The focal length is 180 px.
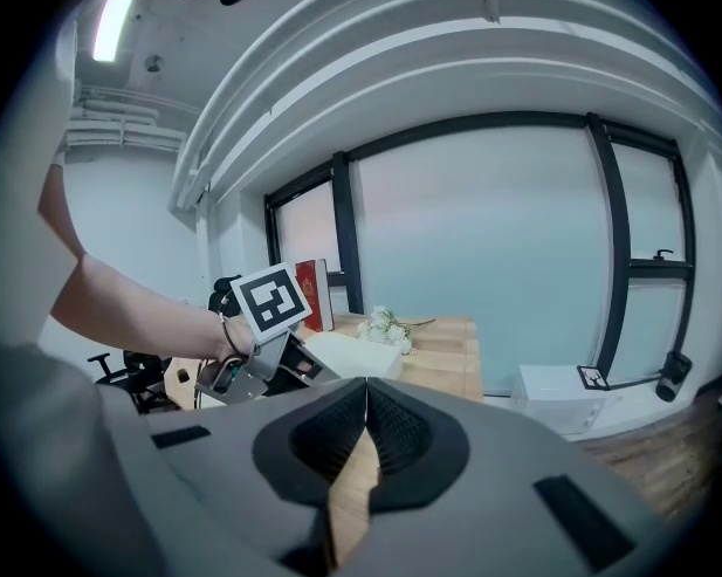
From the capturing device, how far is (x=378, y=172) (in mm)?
1052

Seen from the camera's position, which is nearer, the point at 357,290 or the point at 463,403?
the point at 463,403

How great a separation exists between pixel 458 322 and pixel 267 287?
0.60 m

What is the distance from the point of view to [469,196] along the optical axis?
81.6cm

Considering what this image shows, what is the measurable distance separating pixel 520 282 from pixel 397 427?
1088 mm

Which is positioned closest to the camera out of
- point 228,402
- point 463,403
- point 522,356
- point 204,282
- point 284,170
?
point 463,403

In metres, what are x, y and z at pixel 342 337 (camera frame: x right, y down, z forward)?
(-0.045, 0.117, 0.413)

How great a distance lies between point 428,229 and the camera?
3.177 feet

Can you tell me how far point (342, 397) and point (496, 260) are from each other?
1.06 metres

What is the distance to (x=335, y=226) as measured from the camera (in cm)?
127.1

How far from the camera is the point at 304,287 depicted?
0.68 metres

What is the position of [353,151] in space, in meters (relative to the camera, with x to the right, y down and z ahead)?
(-0.055, -0.956, 1.059)

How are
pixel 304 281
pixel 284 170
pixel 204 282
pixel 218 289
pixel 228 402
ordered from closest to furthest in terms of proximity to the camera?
pixel 228 402 → pixel 304 281 → pixel 284 170 → pixel 218 289 → pixel 204 282

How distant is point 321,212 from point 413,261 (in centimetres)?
81.3

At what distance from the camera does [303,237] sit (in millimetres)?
1462

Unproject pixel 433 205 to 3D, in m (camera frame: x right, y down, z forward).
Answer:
(0.418, -0.484, 0.928)

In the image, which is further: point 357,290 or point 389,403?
point 357,290

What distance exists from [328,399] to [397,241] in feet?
3.57

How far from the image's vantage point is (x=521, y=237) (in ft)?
2.35

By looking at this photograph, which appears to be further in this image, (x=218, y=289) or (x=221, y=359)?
(x=218, y=289)

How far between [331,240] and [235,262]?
3.386ft

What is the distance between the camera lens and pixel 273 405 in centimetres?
6.7

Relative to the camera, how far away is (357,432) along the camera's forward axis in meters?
0.09
